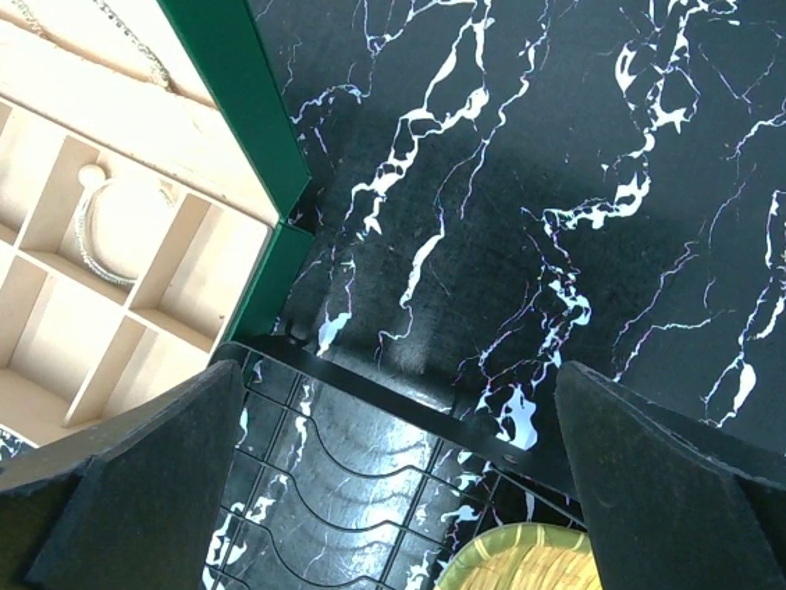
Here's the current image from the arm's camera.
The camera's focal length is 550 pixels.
Relative to my gripper, is the tan compartmented tray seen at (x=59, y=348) on the left or the right? -> left
how far forward must the claw go to be level with the tan compartmented tray
Give it in cm. -> approx. 12.4 cm
